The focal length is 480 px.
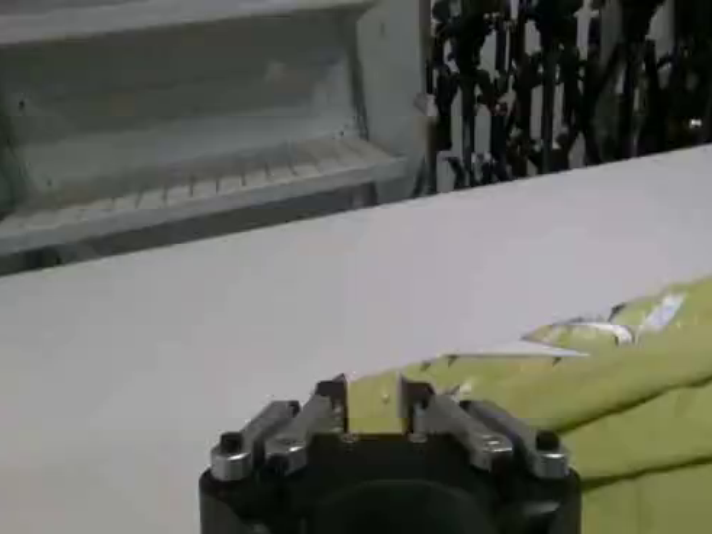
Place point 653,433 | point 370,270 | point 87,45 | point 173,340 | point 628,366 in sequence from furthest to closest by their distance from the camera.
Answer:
point 87,45 → point 370,270 → point 173,340 → point 628,366 → point 653,433

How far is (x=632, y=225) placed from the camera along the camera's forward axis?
0.48 meters

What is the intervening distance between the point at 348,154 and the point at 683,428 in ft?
3.37

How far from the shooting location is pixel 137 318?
1.361 feet

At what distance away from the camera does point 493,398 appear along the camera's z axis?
27.4 centimetres

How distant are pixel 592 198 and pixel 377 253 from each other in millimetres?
278

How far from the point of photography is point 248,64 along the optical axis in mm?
1261

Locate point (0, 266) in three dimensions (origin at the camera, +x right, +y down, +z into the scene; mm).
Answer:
(-773, -2, 1015)

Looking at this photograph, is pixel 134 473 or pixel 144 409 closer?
pixel 134 473

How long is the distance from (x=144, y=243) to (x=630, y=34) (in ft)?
4.82

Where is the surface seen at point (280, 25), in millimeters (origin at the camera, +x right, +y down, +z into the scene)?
(-198, -631, 1250)

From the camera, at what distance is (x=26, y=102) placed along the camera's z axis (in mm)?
1136

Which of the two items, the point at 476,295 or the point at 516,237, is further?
the point at 516,237

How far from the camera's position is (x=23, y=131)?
115.6 cm

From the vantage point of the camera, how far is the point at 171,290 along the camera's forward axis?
459mm

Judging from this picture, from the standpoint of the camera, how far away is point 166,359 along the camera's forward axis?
353mm

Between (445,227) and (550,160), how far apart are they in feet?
3.06

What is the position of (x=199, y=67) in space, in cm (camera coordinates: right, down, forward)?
(-40.6, -51.5, 122.9)

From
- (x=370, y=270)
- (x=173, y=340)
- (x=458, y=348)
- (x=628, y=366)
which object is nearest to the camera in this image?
(x=628, y=366)

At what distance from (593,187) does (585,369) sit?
390 millimetres

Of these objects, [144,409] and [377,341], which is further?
[377,341]

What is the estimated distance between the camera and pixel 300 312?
0.40 m

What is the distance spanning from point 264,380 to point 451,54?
1131 millimetres
